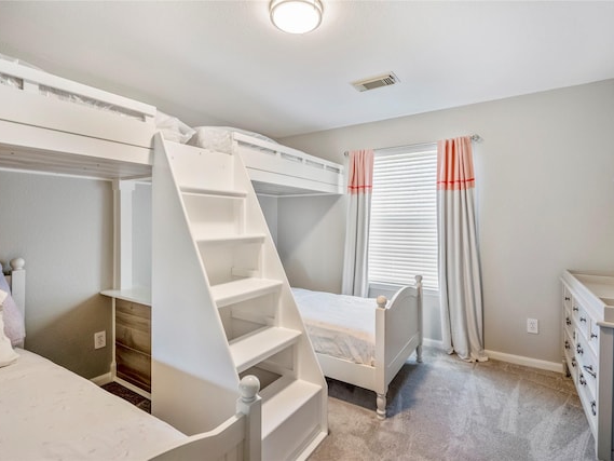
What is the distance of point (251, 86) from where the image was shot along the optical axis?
2646mm

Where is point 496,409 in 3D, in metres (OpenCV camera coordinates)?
(1.29, 1.22, 2.13)

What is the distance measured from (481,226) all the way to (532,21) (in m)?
1.69

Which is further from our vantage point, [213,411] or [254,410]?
[213,411]

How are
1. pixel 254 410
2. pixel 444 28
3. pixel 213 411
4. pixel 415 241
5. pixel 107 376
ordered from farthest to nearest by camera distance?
1. pixel 415 241
2. pixel 107 376
3. pixel 444 28
4. pixel 213 411
5. pixel 254 410

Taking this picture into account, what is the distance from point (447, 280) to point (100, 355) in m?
3.07

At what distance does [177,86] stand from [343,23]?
5.02 ft

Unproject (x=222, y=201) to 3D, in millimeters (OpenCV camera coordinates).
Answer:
(-559, -194, 2122)

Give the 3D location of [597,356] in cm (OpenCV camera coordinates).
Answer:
(150, 65, 162)

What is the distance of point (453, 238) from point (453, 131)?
41.1 inches

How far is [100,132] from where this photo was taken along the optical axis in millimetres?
1582

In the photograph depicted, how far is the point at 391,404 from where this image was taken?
223 centimetres

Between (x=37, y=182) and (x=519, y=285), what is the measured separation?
3932mm

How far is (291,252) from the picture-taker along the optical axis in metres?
4.13

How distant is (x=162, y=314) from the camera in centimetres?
177

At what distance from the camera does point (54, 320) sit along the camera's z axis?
7.75 feet

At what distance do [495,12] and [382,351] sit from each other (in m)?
2.08

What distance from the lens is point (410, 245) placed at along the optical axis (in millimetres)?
3354

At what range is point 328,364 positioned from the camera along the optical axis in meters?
2.31

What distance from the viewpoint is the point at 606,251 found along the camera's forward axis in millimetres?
2488

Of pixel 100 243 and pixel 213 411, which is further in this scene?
pixel 100 243

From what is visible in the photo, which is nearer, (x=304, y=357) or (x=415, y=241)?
(x=304, y=357)

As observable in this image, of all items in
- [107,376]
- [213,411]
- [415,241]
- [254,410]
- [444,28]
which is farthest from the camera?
[415,241]
